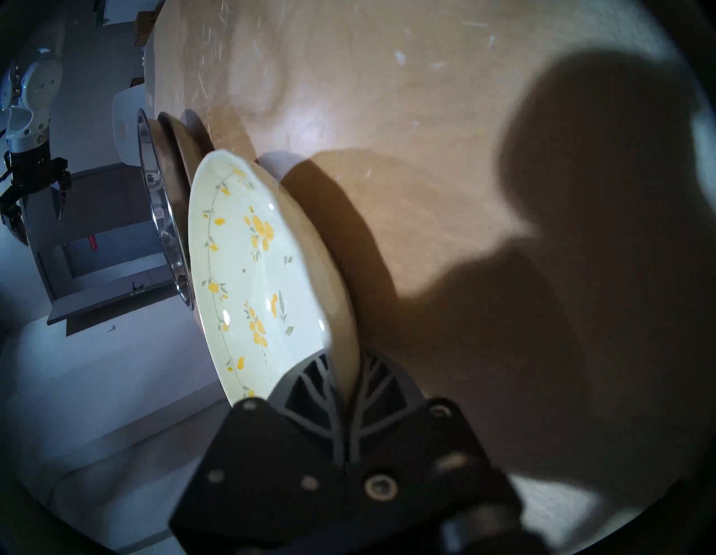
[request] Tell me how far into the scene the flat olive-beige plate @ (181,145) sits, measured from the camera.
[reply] 18.6 centimeters
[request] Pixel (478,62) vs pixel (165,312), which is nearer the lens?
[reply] pixel (478,62)
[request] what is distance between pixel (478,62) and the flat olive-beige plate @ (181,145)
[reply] 20.9 centimeters
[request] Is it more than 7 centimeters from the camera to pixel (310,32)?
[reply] yes
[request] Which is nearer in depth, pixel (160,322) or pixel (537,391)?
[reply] pixel (537,391)
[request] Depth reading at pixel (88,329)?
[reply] 246.3 centimeters
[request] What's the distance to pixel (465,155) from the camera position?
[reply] 6.9 centimeters
